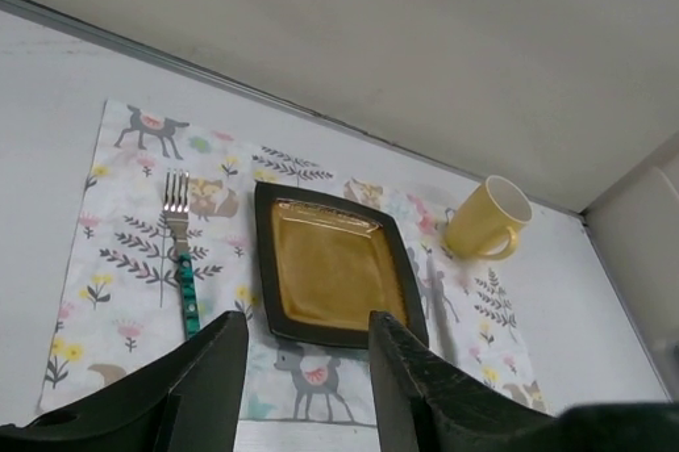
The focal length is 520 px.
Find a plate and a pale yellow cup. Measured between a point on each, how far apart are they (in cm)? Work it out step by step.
Plate: at (334, 262), depth ≈ 58.7 cm
Pale yellow cup: at (486, 224), depth ≈ 66.3 cm
Difference across the image ≈ 20.3 cm
Depth difference = 66.3 - 58.7 = 7.6 cm
Straight-line distance = √(difference across the image² + depth difference²) = √(20.3² + 7.6²) = 21.7 cm
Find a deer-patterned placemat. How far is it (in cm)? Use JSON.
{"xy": [117, 325], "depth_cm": 42.9}
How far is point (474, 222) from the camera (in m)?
0.675
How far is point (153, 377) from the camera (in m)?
0.093
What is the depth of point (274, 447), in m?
0.435
